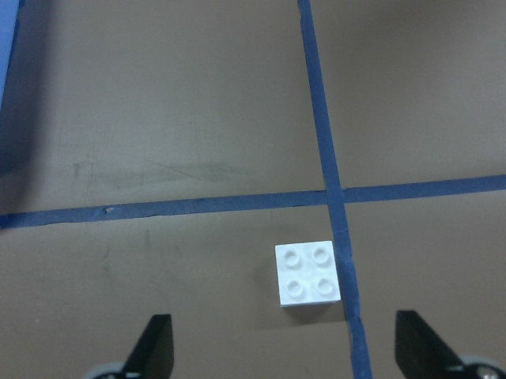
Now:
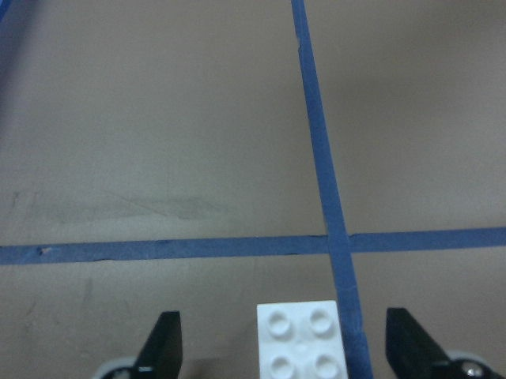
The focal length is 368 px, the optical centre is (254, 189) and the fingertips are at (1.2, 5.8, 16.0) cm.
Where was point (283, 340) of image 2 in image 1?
[294, 269]
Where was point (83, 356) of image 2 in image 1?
[152, 285]
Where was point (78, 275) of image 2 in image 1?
[138, 227]
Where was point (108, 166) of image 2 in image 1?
[147, 138]
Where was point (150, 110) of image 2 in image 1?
[175, 86]
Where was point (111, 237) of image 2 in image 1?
[158, 197]
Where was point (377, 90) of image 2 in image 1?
[369, 58]
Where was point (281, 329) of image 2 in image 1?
[293, 262]
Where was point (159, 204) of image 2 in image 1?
[192, 169]
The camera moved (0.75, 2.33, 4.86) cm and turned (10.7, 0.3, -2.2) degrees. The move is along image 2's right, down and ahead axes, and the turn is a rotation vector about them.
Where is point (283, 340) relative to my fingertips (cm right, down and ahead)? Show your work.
Match in image 1: (294, 269)
Lens distortion: small
With the camera's turn undone = (294, 269) rotated by (-10.7, -0.3, 2.2) degrees = (290, 346)
Parallax in x = 290 − 283 = 7 px, too small to triangulate
Depth by eye ≈ 14.0 cm
Right of the camera = (x − centre x) × depth ÷ focal length = (283 − 254) × 14.0 ÷ 368 = 1.1 cm
Down from the camera = (y − centre y) × depth ÷ focal length = (340 − 189) × 14.0 ÷ 368 = 5.7 cm
Offset = (right, down, depth) − fingertips = (1.1, 5.7, 14.0) − (1.2, 5.8, 16.0) = (-0.1, -0.1, -2.0) cm
If I closed now, would that point be between the fingertips? yes
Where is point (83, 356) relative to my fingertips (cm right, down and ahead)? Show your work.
Match in image 1: (152, 285)
Lens distortion: small
With the camera's turn undone = (152, 285) rotated by (-10.7, -0.3, 2.2) degrees = (138, 359)
Parallax in x = 138 − 83 = 55 px
Pixels from centre = 138 − 254 = -116 px
Depth = (focal length × move right − pixels from centre × move ahead) ÷ parallax = (368 × 0.75 − (-116) × 4.86) ÷ 55 = (276 − (-563.76)) ÷ 55 = 839.76 ÷ 55 = 15.3 cm
Right of the camera = (x − centre x) × depth ÷ focal length = (83 − 254) × 15.3 ÷ 368 = -7.1 cm
Down from the camera = (y − centre y) × depth ÷ focal length = (356 − 189) × 15.3 ÷ 368 = 6.9 cm
Offset = (right, down, depth) − fingertips = (-7.1, 6.9, 15.3) − (1.2, 5.8, 16.0) = (-8.3, 1.1, -0.7) cm
If I closed now, would that point be between the fingertips? no
